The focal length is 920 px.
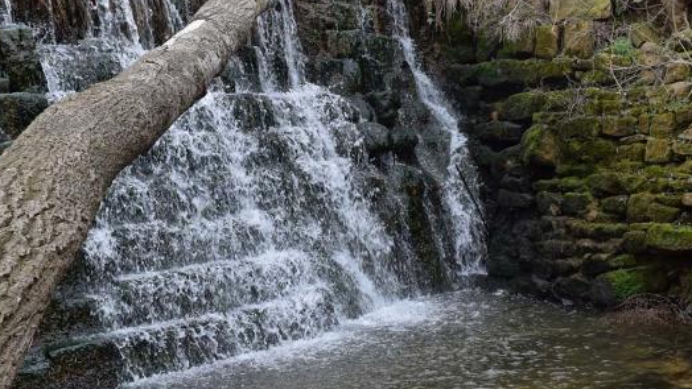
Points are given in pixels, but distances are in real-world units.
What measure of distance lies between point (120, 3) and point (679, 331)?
17.2ft

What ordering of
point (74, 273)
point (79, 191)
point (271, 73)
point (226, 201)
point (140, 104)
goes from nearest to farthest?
point (79, 191) → point (140, 104) → point (74, 273) → point (226, 201) → point (271, 73)

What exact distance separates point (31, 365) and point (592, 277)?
4632 millimetres

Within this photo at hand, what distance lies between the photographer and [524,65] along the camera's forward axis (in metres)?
9.11

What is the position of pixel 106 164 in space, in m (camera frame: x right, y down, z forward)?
(-0.96, -0.12, 3.68)

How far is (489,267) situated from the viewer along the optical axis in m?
9.06

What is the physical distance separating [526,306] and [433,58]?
340 cm

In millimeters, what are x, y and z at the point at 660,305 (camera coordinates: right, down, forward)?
(2489, 872, 7281)

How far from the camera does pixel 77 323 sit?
19.3 feet

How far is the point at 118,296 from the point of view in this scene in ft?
20.6

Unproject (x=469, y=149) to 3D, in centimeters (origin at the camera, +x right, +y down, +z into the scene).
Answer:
(129, -47, 952)

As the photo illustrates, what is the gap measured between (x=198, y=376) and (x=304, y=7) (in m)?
4.70

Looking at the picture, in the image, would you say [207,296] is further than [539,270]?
No

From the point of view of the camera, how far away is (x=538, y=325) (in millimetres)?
7167

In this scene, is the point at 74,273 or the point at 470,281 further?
the point at 470,281

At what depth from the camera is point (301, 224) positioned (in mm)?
7939

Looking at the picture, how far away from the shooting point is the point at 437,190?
914cm

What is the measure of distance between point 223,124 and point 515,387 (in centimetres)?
364

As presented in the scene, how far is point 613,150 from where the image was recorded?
26.2 ft

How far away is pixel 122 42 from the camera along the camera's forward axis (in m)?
7.78

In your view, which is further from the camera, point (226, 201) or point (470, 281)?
point (470, 281)

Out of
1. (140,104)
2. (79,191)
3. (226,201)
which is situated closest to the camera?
(79,191)

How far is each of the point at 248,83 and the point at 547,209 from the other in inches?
119
